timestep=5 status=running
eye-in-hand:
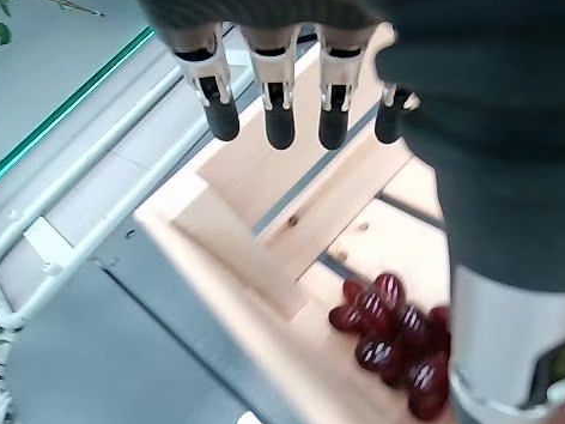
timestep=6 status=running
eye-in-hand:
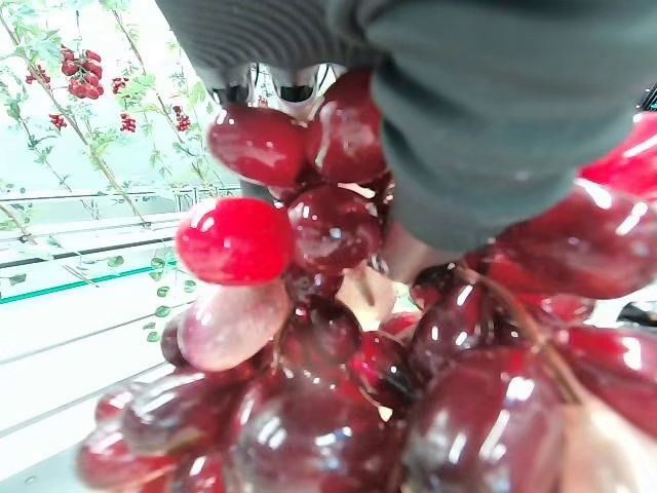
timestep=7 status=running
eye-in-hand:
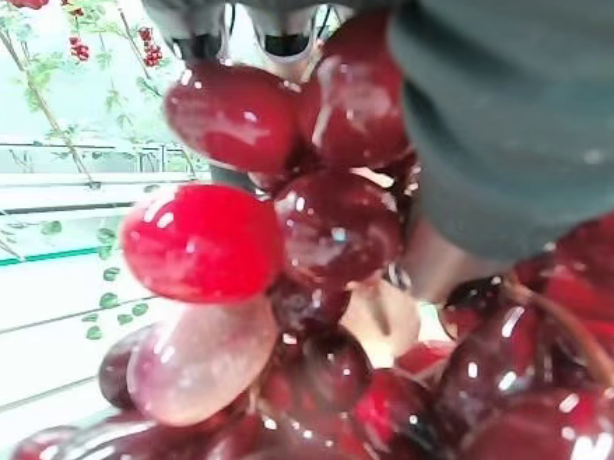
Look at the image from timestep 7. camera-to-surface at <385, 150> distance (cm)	8.7
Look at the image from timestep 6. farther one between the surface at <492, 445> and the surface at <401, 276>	surface at <401, 276>
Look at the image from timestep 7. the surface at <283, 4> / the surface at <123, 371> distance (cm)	8.3
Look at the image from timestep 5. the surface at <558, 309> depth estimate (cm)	7.2
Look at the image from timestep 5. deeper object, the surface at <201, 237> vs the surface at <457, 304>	surface at <201, 237>
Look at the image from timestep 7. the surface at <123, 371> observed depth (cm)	10.1
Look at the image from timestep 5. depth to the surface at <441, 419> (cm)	18.1
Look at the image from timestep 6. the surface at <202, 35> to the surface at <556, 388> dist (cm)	10.3
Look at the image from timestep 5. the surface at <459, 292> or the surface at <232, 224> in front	surface at <459, 292>
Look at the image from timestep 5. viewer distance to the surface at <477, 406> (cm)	9.7
